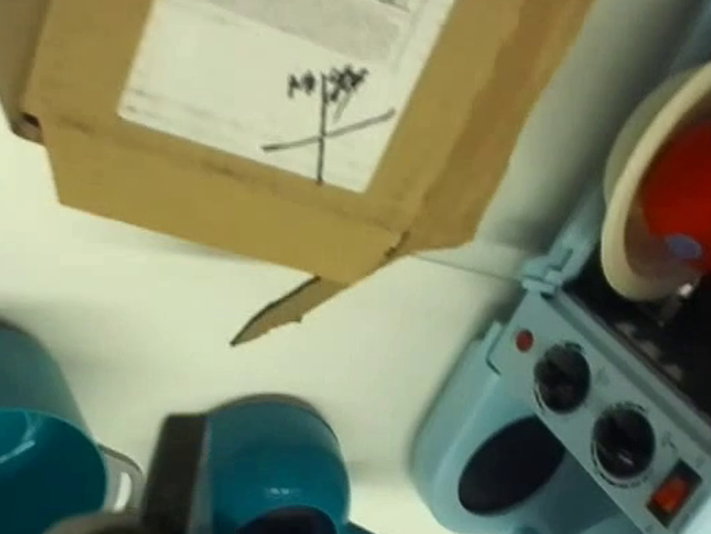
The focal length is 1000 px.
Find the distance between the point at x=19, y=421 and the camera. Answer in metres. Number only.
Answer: 0.513
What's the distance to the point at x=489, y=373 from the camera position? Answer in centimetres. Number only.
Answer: 63.3
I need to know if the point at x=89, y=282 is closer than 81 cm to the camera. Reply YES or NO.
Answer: YES
